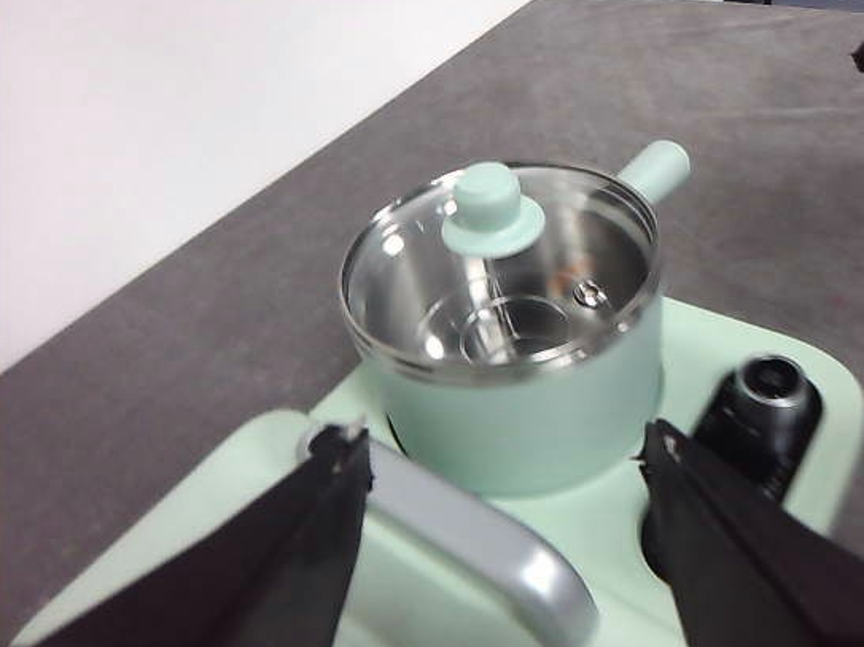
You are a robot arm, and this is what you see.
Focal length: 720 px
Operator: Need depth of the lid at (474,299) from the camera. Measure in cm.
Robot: 39.4
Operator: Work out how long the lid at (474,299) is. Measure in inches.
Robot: 5.9
